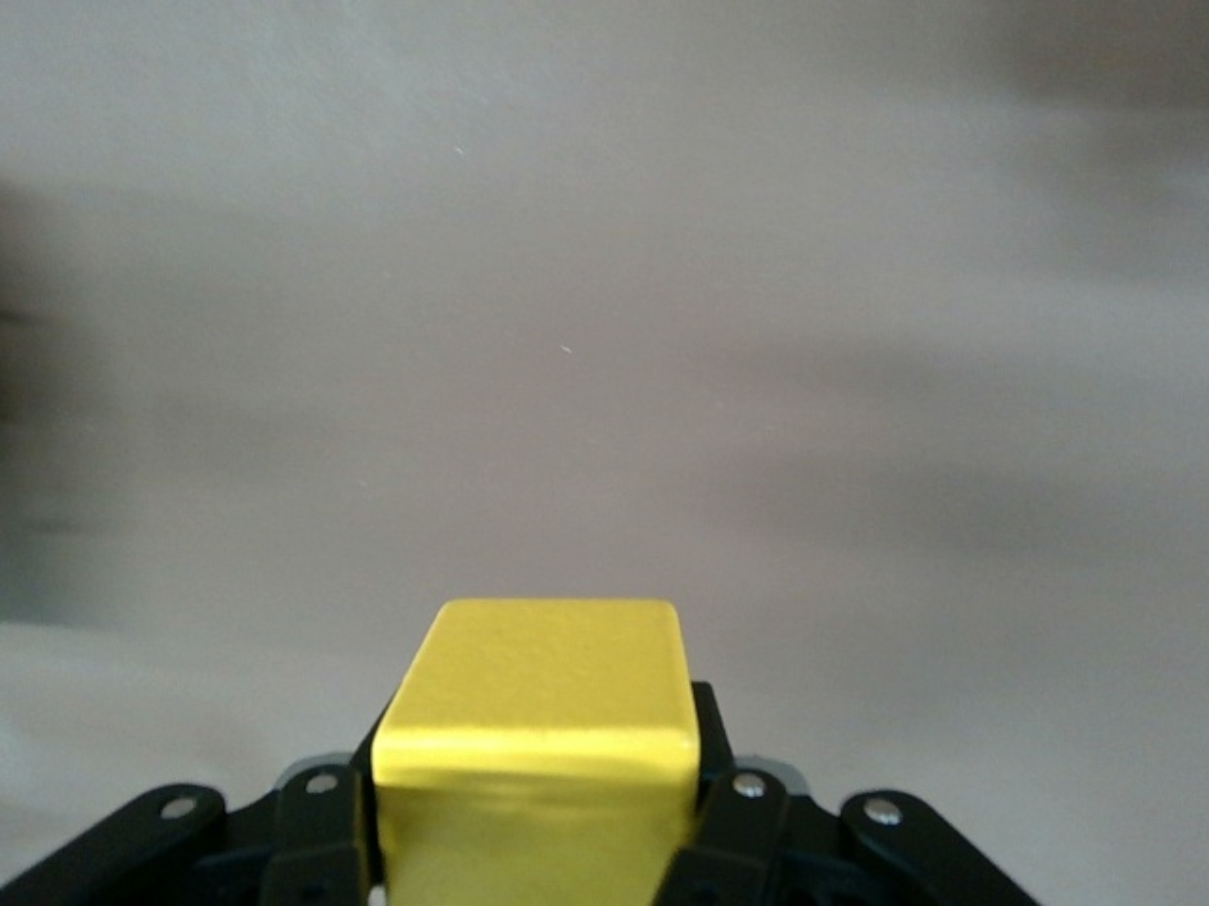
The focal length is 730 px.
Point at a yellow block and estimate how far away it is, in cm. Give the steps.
Pixel: (535, 744)
Endpoints: (373, 753), (698, 753)
Apparent span = 698 - 373 = 325 px
Actual span: about 5.0 cm
Distance = focal length * actual span / apparent span = 730 * 5.0 / 325 = 11.2 cm
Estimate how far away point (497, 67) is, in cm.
45.0
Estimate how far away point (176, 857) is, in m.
0.101
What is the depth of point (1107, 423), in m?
0.509
